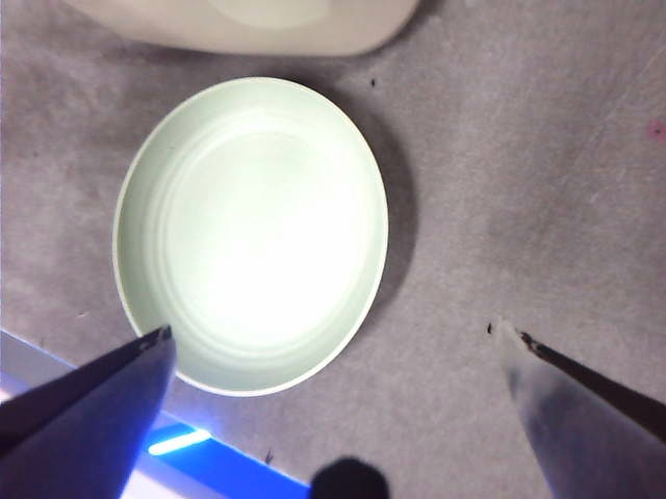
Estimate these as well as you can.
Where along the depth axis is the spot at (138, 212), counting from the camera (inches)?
12.7 in from the camera.
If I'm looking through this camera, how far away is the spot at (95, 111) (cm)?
That's 37.6 cm.
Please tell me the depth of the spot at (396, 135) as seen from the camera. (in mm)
Estimated at 288 mm.
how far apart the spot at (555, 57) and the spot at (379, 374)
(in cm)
Estimated: 20.6 cm.
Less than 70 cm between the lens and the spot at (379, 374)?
yes
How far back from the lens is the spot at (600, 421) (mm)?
Its depth is about 84 mm.
